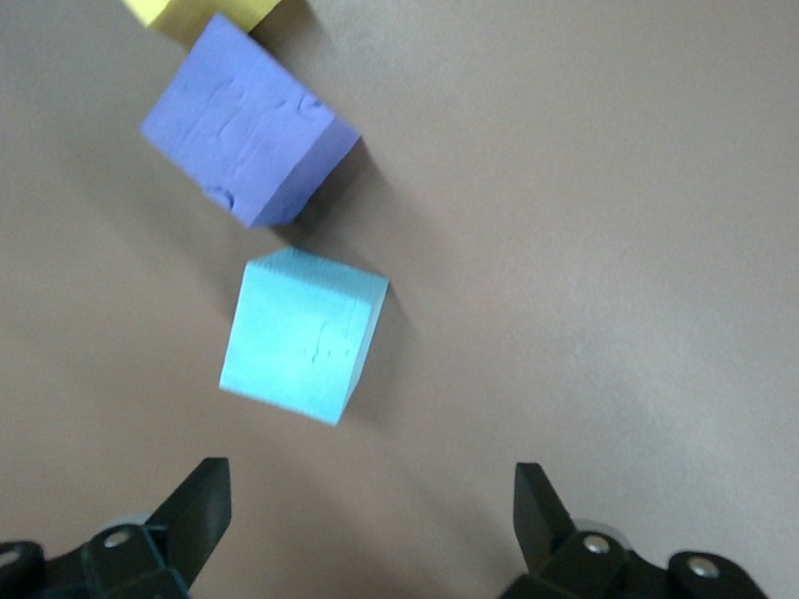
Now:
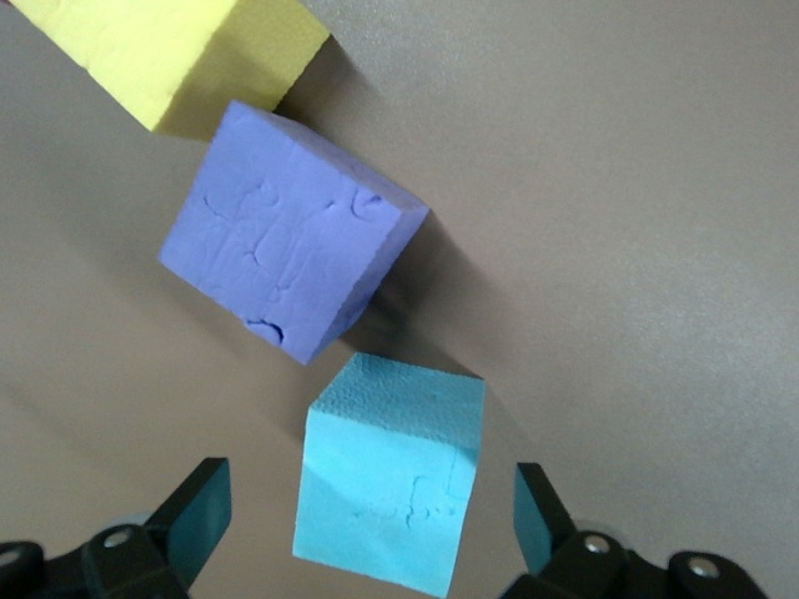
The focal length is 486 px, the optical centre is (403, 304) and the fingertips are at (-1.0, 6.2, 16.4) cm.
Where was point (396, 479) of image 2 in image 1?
[308, 324]
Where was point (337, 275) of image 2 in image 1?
[281, 159]
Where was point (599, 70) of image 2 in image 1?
[498, 46]
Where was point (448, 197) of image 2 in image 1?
[377, 129]
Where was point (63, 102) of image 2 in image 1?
out of view
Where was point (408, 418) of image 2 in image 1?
[323, 281]
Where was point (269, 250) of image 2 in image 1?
[231, 133]
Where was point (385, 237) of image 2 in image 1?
[320, 136]
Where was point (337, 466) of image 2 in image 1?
[264, 311]
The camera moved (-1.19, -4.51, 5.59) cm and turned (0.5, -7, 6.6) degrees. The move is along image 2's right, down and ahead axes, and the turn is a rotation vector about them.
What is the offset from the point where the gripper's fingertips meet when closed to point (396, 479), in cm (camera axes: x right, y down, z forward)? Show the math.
Match in image 1: (308, 324)
Lens distortion: small
With the camera's turn undone = (308, 324) rotated by (-0.5, 7, -6.6) degrees = (371, 335)
Parallax in y = 335 - 479 = -144 px
Pixels from centre = 335 - 304 = 31 px
Depth = (focal length * move down - pixels from centre * move ahead) / parallax = (486 * (-4.51) - 31 * 5.59) / (-144) = (-2191.86 - 173.29) / (-144) = -2365.15 / (-144) = 16.4 cm
Right of the camera = (x - centre x) * depth / focal length = (396 - 403) * 16.4 / 486 = -0.2 cm
Down from the camera = (y - centre y) * depth / focal length = (479 - 304) * 16.4 / 486 = 5.9 cm
From the fingertips = (right, down, depth) - fingertips = (-0.2, 5.9, 16.4) - (-1.0, 6.2, 16.4) = (0.8, -0.3, 0.0) cm
Is that point where the fingertips would close? yes
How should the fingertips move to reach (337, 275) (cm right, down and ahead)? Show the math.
Match in image 1: (281, 159)
Lens distortion: small
With the camera's turn undone = (281, 159) rotated by (-0.5, 7, -6.6) degrees = (328, 178)
Parallax in y = 178 - 275 = -97 px
Pixels from centre = 178 - 304 = -126 px
Depth = (focal length * move down - pixels from centre * move ahead) / parallax = (486 * (-4.51) - (-126) * 5.59) / (-97) = (-2191.86 - (-704.34)) / (-97) = -1487.52 / (-97) = 15.3 cm
Right of the camera = (x - centre x) * depth / focal length = (337 - 403) * 15.3 / 486 = -2.1 cm
Down from the camera = (y - centre y) * depth / focal length = (275 - 304) * 15.3 / 486 = -0.9 cm
From the fingertips = (right, down, depth) - fingertips = (-2.1, -0.9, 15.3) - (-1.0, 6.2, 16.4) = (-1.1, -7.1, -1.1) cm
Is that point where the fingertips would close? no
